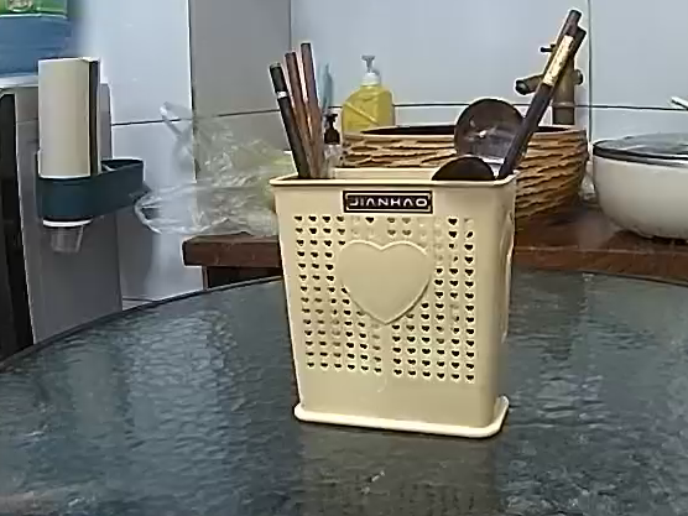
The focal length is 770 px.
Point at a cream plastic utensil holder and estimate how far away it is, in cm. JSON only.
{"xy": [399, 265], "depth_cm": 44.0}
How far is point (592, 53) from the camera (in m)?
1.347
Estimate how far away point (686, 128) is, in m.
1.340
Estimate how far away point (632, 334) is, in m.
0.645
